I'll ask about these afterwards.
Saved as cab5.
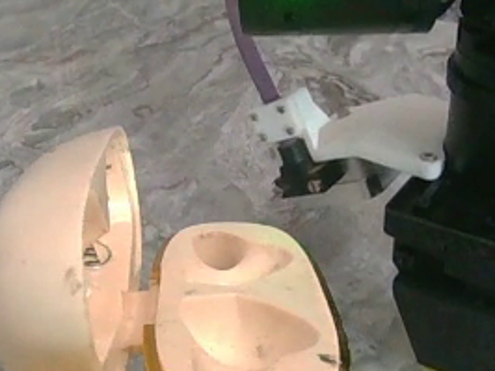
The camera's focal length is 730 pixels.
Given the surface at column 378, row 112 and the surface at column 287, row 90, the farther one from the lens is the surface at column 287, row 90.
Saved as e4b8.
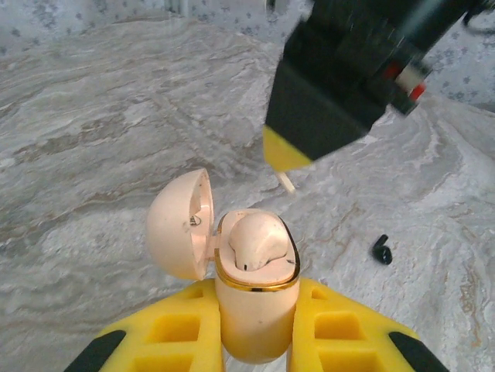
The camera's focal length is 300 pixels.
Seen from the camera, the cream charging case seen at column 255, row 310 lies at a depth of 6.9 centimetres.
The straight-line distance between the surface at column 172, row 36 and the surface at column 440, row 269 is 55.1 centimetres.
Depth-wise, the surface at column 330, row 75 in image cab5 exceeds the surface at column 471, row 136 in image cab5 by 27.7 centimetres.
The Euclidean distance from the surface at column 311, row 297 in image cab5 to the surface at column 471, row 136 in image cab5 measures 16.9 centimetres.
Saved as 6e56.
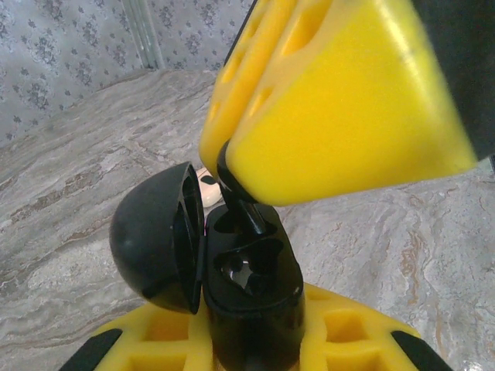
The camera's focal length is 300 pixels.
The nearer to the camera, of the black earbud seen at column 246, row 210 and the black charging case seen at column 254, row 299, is the black charging case.
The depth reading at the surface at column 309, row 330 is 6.1 centimetres.
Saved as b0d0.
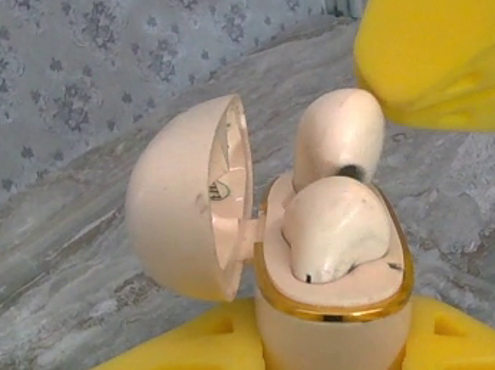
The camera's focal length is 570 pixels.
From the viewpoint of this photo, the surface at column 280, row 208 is 8.6 centimetres away.
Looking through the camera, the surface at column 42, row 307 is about 40.4 centimetres away.
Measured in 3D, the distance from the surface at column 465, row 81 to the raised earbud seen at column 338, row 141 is 2.2 centimetres.
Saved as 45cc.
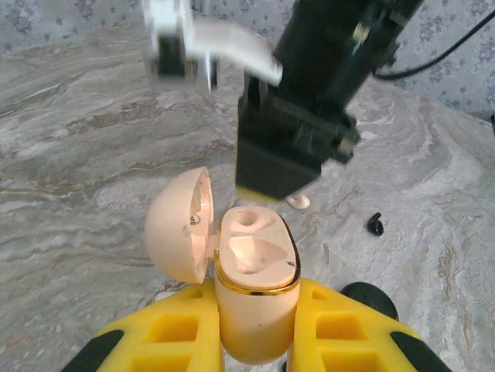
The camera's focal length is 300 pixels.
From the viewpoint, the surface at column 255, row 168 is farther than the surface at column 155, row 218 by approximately 12.1 centimetres.
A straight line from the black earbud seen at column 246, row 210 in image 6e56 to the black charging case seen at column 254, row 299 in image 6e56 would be 3.0 centimetres long.
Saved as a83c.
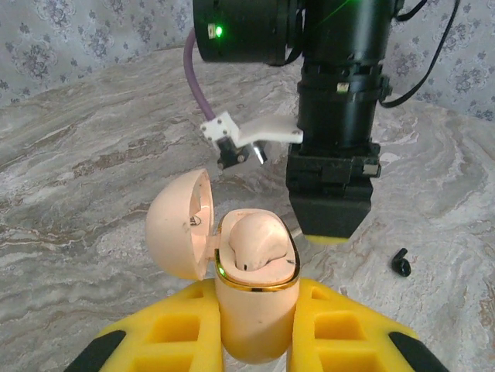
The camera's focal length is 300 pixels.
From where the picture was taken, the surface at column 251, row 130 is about 24.1 centimetres away.
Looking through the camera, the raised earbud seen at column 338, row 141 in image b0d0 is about 8.3 centimetres away.
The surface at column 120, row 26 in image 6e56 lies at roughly 72.1 centimetres from the camera.
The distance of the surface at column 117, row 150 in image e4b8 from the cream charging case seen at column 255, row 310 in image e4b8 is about 29.6 centimetres.
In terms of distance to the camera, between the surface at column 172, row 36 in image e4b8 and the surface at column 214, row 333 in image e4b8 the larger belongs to the surface at column 172, row 36 in image e4b8.
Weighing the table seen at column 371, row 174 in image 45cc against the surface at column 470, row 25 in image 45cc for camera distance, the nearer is the table seen at column 371, row 174 in image 45cc.
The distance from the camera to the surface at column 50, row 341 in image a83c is 21.1 centimetres.
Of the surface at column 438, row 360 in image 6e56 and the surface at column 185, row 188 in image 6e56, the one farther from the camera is the surface at column 185, row 188 in image 6e56.
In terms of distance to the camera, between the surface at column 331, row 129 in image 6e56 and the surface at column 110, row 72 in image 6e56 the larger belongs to the surface at column 110, row 72 in image 6e56.
